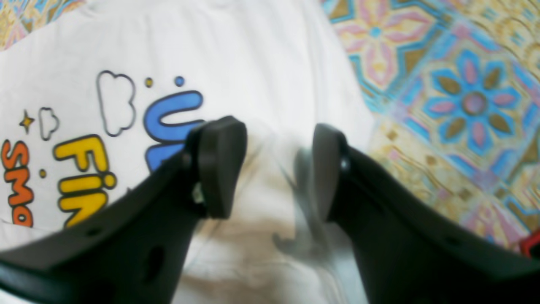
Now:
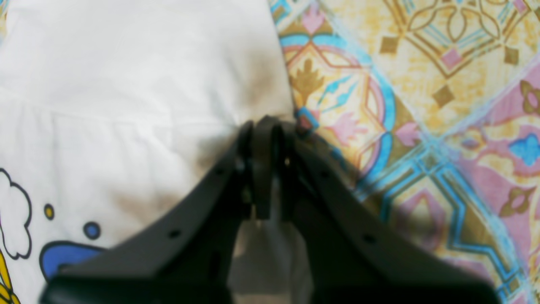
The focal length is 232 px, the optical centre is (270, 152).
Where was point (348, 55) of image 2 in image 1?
out of view
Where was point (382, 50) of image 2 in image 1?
out of view
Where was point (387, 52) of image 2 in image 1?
out of view
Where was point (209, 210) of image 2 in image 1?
on the gripper
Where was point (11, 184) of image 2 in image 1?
[114, 76]
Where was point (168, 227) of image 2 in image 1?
on the gripper
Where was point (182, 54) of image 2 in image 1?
out of view
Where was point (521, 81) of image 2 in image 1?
out of view
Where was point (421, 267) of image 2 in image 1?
on the gripper
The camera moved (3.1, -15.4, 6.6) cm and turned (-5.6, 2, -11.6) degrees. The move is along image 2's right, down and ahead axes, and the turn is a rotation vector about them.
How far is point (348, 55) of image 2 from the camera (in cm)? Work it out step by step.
Match in image 1: out of view, so can't triangulate
Depth ≈ 11.1 cm
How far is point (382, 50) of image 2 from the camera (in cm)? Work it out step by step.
Match in image 1: out of view, so can't triangulate
Depth ≈ 10.8 cm
